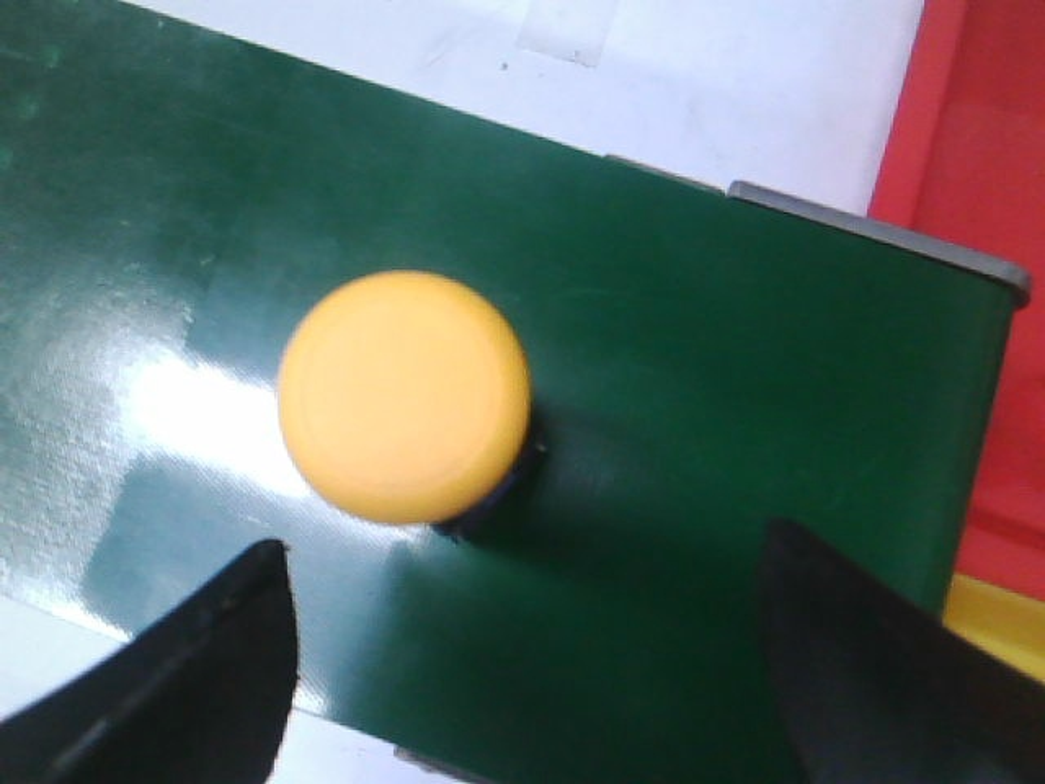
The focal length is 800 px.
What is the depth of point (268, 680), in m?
0.10
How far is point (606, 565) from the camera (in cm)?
18.9
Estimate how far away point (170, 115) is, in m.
0.21
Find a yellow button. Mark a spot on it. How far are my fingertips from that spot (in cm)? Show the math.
Where the fingertips would meet: pixel (538, 593), depth ≈ 11.7 cm
Yellow button: pixel (404, 376), depth ≈ 10.7 cm
Ahead = object depth - fingertip depth = 10.7 - 11.7 = -1.0 cm
Right of the fingertips ≈ -1.8 cm
Down from the fingertips ≈ -3.1 cm
Total distance = sqrt(ahead^2 + right^2 + down^2) = sqrt((-1.0)^2 + (-1.8)^2 + (-3.1)^2) = 3.7 cm
